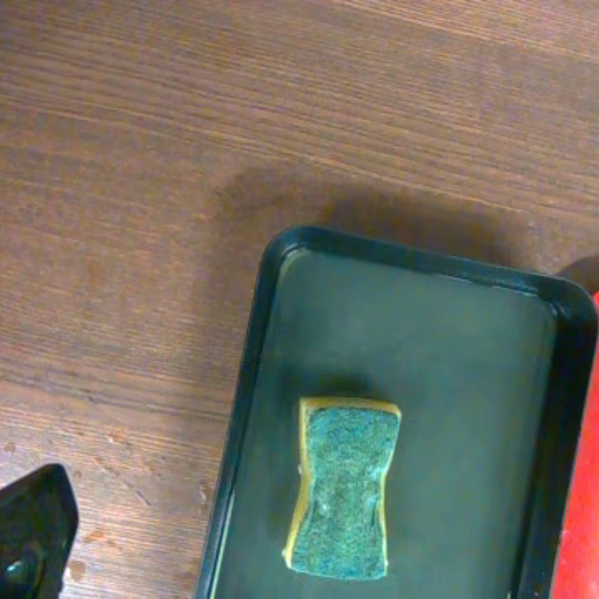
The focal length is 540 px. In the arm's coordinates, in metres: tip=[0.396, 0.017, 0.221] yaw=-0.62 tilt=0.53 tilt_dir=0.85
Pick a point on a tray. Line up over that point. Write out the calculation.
Tray: pixel (436, 333)
Where the gripper would land: (318, 385)
Offset right in the image ≈ 0.071 m
Offset up in the image ≈ 0.033 m
Image right, in the arm's axes = (cos(yaw), sin(yaw)) = (cos(-0.62), sin(-0.62)) = (0.814, -0.581)
Image up, in the arm's axes = (-sin(yaw), cos(yaw)) = (0.581, 0.814)
Move = offset right × image right + offset up × image up = 0.071 × (0.814, -0.581) + 0.033 × (0.581, 0.814) = (0.077, -0.014) m
Goal = tip + move = (0.396, 0.017) + (0.077, -0.014) = (0.473, 0.003) m
Distance to move = √(0.077² + (-0.014)²) = 0.078 m
Lined up before moving (within 0.02 m)? 0.078 ≥ 0.02, so no
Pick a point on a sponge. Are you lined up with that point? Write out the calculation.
Sponge: pixel (348, 426)
Where the gripper would land: (318, 385)
Offset right in the image ≈ 0.017 m
Offset up in the image ≈ -0.020 m
Image right, in the arm's axes = (cos(yaw), sin(yaw)) = (cos(-0.62), sin(-0.62)) = (0.814, -0.581)
Image up, in the arm's axes = (-sin(yaw), cos(yaw)) = (0.581, 0.814)
Move = offset right × image right + offset up × image up = 0.017 × (0.814, -0.581) + (-0.020) × (0.581, 0.814) = (0.002, -0.026) m
Goal = tip + move = (0.396, 0.017) + (0.002, -0.026) = (0.398, -0.009) m
Distance to move = √(0.002² + (-0.026)²) = 0.026 m
Lined up (within 0.02 m)? 0.026 ≥ 0.02, so no
